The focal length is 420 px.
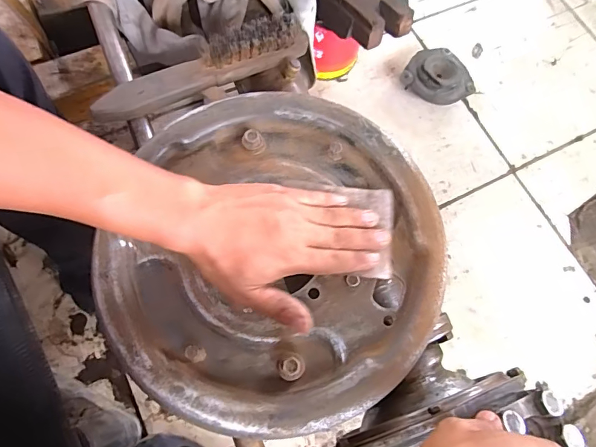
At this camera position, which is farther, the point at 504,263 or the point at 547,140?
the point at 547,140

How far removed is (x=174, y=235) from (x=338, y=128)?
0.615 feet

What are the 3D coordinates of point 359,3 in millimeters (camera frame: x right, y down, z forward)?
(95, -343, 658)

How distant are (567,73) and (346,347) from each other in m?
0.870

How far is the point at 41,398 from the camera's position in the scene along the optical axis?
450 mm

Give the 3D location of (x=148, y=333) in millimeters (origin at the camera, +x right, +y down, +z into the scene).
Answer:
(-127, 93, 361)

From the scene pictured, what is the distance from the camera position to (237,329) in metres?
0.356

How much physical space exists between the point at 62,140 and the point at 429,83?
0.724m

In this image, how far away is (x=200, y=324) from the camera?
0.362 meters

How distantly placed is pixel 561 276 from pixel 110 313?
751 mm

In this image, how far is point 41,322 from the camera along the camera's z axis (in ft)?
2.179

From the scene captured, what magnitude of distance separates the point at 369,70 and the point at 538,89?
1.164ft

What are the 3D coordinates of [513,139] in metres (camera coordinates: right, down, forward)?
(0.430, -0.167, 0.844)

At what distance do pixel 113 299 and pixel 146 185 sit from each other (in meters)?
0.117

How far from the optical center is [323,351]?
0.354 meters

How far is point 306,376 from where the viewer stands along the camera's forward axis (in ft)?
1.142

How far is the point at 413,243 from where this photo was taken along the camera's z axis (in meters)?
0.370

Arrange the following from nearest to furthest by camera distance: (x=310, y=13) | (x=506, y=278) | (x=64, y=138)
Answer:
(x=64, y=138) < (x=310, y=13) < (x=506, y=278)

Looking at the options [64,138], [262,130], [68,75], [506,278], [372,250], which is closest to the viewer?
[64,138]

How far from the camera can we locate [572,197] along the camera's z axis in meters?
0.808

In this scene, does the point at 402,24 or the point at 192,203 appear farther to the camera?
the point at 402,24

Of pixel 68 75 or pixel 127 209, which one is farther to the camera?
pixel 68 75

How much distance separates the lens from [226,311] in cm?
36.2
